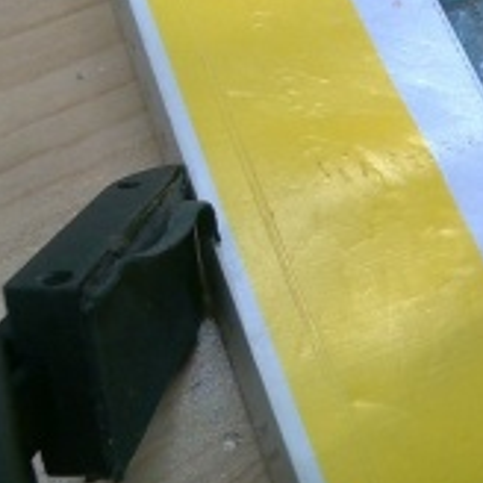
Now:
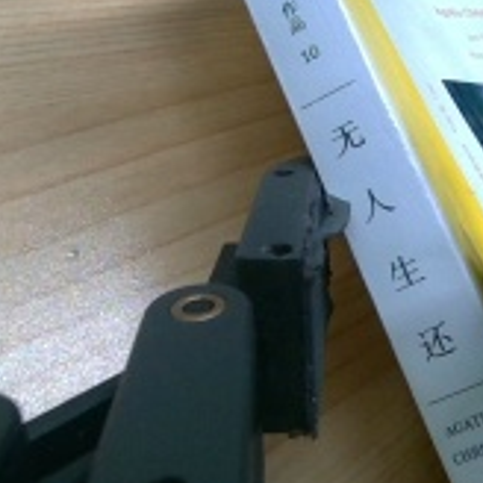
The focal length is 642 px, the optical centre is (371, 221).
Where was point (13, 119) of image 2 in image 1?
out of view
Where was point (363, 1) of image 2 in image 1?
out of view
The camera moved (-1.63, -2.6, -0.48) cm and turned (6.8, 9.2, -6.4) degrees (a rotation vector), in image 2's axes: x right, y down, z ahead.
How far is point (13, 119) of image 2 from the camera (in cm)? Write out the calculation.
In image 1: out of view, so can't triangulate
Estimated depth ≈ 12.5 cm
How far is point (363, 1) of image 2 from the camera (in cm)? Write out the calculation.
In image 1: out of view, so can't triangulate
Estimated depth ≈ 11.6 cm
